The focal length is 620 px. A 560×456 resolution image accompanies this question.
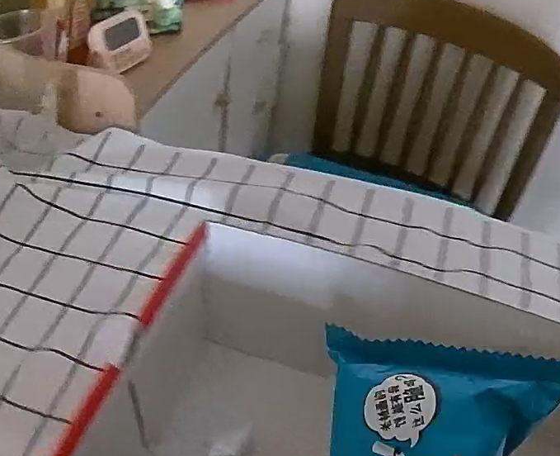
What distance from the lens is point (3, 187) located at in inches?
19.92

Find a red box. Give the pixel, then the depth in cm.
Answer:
(113, 382), 27.6 cm

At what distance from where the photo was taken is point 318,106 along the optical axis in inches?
46.92

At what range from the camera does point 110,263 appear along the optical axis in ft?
1.558

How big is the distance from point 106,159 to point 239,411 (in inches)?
11.99

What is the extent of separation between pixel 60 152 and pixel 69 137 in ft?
0.074

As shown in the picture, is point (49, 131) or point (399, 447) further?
point (49, 131)

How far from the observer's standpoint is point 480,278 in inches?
19.39

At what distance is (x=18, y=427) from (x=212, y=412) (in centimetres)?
12.9

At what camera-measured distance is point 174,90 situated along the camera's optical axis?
68.9 cm

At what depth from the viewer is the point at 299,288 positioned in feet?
1.202

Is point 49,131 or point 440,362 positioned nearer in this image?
point 440,362

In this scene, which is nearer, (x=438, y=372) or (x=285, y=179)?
(x=438, y=372)

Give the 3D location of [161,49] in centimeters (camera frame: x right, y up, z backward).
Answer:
(-14.8, 21.7, -72.3)

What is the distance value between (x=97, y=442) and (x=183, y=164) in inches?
13.63

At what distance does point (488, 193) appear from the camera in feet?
3.642

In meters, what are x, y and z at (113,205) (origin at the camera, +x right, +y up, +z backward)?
(-0.145, 0.023, -0.527)

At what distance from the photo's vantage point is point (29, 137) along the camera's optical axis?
562mm
